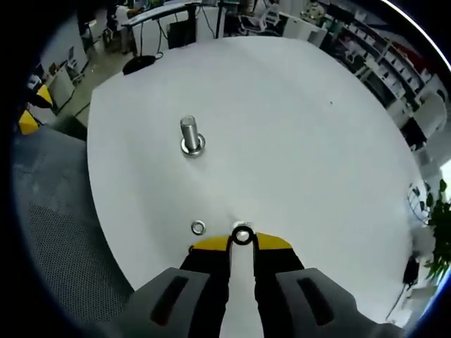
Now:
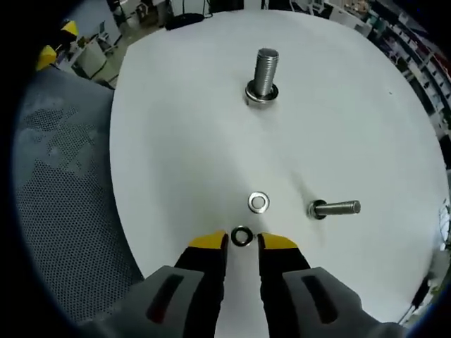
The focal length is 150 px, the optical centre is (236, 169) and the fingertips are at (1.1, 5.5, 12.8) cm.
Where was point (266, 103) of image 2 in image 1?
[197, 153]
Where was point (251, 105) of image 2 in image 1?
[188, 156]
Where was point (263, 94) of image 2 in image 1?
[193, 148]
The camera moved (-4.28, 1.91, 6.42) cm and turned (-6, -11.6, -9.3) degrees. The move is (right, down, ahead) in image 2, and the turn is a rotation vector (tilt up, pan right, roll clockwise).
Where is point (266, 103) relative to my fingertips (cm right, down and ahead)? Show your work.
Same point in image 1: (197, 153)
Lens distortion: too large to triangulate
Estimated depth ~ 14.1 cm
Right of the camera ~ 3.0 cm
Down from the camera ~ -6.8 cm
Offset = (right, down, depth) - fingertips = (3.0, -6.8, 14.1) - (1.1, 5.5, 12.8) = (1.9, -12.3, 1.3) cm
Between the fingers? no
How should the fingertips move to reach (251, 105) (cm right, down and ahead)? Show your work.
Same point in image 1: (188, 156)
Lens distortion: too large to triangulate
Estimated depth ~ 15.4 cm
Right of the camera ~ 1.7 cm
Down from the camera ~ -7.0 cm
Offset = (right, down, depth) - fingertips = (1.7, -7.0, 15.4) - (1.1, 5.5, 12.8) = (0.6, -12.5, 2.6) cm
Between the fingers? no
